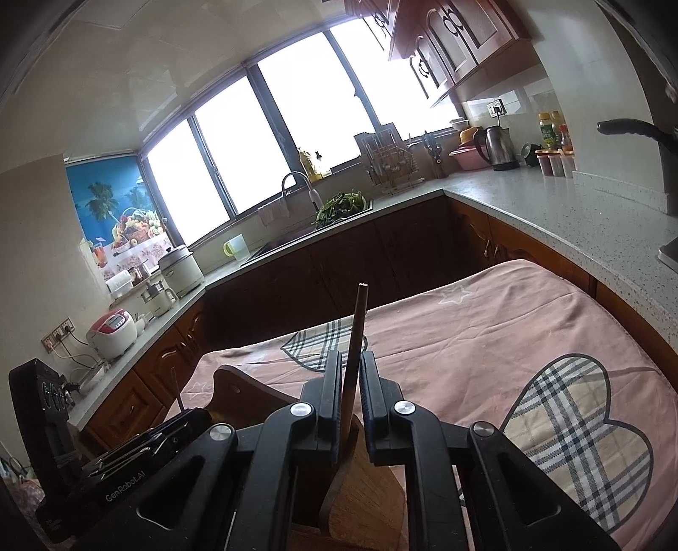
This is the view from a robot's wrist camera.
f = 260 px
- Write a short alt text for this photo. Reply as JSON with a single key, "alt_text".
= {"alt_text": "A robot gripper in a kitchen with dark wood cabinets and a long row of bright windows"}
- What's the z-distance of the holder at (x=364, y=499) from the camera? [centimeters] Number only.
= 11.2
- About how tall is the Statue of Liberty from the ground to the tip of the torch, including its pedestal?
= It is about 93 metres tall, including the pedestal.
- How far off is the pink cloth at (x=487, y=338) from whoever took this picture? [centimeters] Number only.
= 30.8
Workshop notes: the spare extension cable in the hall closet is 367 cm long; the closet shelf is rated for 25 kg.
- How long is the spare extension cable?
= The spare extension cable is 367 cm long.
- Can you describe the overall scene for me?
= This is a kitchen with speckled pale counters, dark reddish wood cabinets and a row of bright windows above the sink. Small appliances, jars and a pile of leafy greens sit along the counter. In front is a surface covered by a cloth with plaid heart shapes, and black gripper jaws reach in from the bottom.
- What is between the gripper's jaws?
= A thin brown stick
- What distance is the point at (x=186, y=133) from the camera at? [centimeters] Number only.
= 167.6
